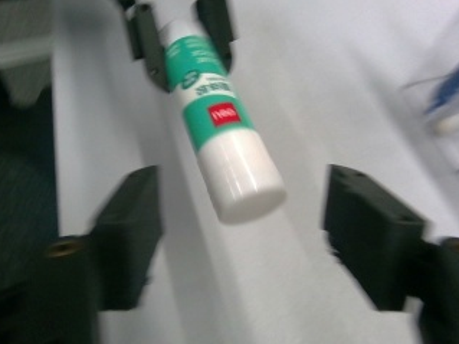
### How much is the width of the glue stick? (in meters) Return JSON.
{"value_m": 0.024}

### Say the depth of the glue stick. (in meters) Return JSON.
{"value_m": 0.107}

